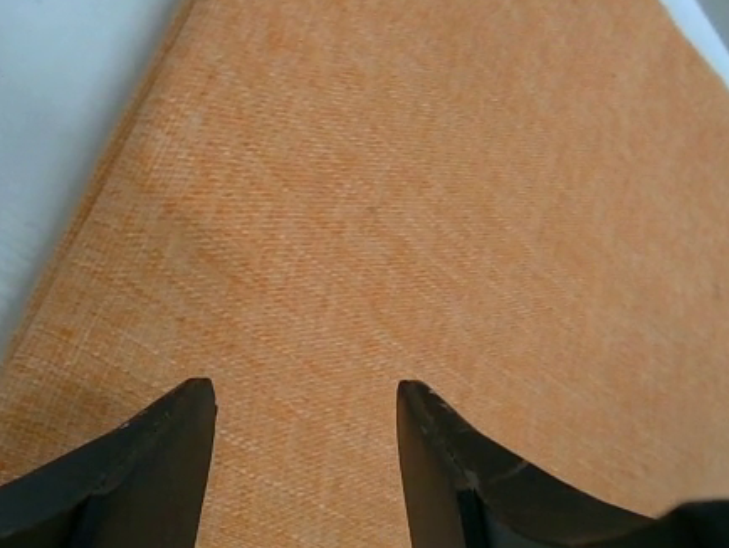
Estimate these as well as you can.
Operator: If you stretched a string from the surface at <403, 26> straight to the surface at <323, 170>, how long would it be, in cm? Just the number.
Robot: 7.7
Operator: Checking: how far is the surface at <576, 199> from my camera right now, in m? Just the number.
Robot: 0.328
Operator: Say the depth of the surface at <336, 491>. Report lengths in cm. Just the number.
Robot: 21.3
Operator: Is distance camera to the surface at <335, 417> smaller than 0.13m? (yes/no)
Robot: No.
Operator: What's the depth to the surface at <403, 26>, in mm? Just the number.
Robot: 265
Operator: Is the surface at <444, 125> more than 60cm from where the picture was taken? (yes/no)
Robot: No.
